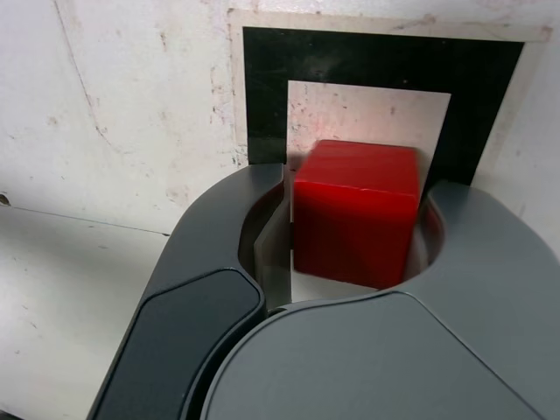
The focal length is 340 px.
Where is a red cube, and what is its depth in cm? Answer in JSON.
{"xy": [356, 197], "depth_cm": 10.7}
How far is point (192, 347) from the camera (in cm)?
6.2
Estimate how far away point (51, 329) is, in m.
0.298
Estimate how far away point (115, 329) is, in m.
0.274
